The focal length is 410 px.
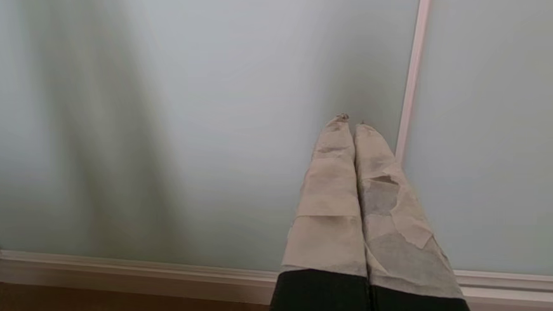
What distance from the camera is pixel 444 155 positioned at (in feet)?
2.01

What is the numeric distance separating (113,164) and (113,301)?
12.35 inches

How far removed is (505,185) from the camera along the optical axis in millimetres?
616

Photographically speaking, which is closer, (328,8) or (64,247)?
(328,8)

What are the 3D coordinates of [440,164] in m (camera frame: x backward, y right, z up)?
(-0.621, 0.258, -0.014)

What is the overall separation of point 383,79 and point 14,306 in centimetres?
85.1

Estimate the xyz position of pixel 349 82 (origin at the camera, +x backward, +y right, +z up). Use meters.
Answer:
(-0.579, 0.106, 0.104)

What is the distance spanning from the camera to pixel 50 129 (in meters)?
0.71

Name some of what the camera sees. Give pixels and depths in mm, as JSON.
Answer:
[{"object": "vertical frame strip", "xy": [415, 54], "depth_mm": 540}]

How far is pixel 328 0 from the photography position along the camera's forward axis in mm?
526

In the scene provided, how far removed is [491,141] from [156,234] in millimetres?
620

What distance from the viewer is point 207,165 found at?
700 mm

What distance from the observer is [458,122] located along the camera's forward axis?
0.58 metres

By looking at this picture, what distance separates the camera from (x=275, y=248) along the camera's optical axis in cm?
77.5

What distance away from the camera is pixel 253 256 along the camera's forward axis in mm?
802

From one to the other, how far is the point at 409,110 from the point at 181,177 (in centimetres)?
39.7

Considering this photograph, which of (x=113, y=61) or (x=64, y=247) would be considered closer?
(x=113, y=61)
